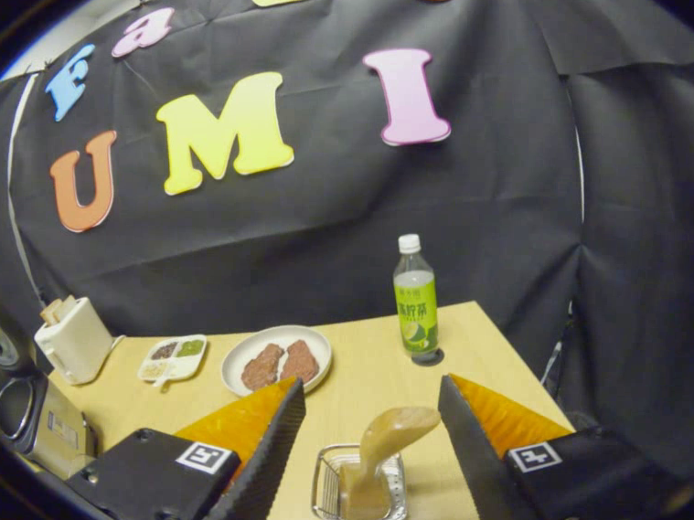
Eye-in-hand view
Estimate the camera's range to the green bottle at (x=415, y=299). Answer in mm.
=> 402 millimeters from the camera.
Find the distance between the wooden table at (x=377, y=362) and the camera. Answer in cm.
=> About 45.2 centimeters.
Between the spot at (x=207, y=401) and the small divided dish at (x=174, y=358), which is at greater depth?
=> The small divided dish at (x=174, y=358) is the more distant one.
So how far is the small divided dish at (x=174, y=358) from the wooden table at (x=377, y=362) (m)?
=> Roughly 0.426 meters.
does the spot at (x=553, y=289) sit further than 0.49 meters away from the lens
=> yes
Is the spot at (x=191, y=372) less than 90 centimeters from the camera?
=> yes
